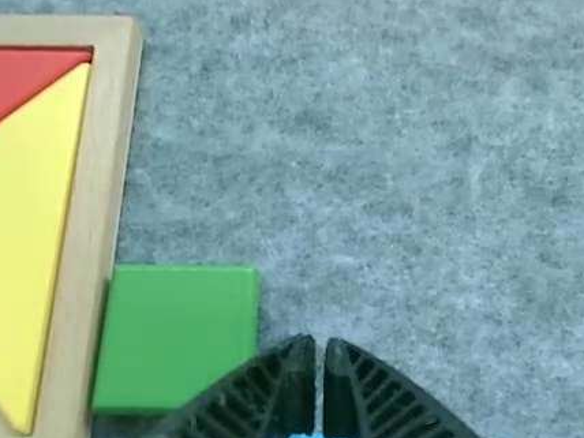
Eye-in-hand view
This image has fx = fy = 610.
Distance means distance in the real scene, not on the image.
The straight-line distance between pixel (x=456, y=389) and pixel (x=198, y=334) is 6 cm.
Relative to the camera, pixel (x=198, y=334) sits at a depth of 15 cm.
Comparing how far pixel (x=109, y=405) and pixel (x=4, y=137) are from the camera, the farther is pixel (x=4, y=137).
